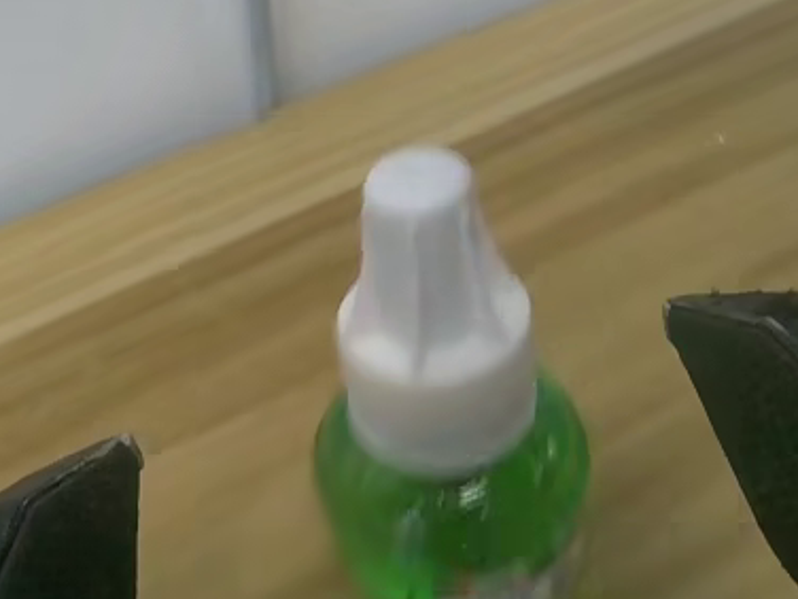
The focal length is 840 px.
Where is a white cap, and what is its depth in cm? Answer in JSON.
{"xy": [431, 321], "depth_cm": 9.6}
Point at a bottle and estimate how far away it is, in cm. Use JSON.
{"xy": [450, 459], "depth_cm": 10.7}
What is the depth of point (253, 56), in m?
0.262
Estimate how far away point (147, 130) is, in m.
0.257
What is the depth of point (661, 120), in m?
0.232
